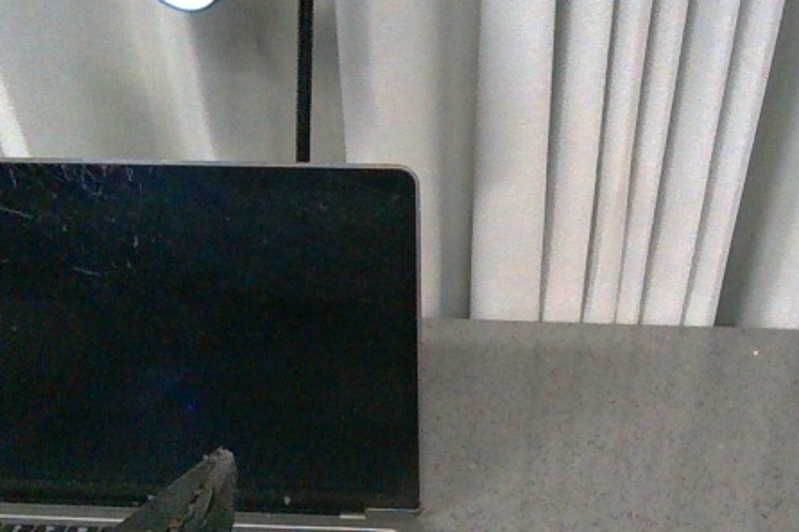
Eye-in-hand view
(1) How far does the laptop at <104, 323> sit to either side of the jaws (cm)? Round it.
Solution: Looks like 20 centimetres to the left.
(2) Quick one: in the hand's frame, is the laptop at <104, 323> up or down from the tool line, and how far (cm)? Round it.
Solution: Move the gripper 12 centimetres down.
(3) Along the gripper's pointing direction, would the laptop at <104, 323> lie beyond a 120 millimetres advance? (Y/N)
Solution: Y
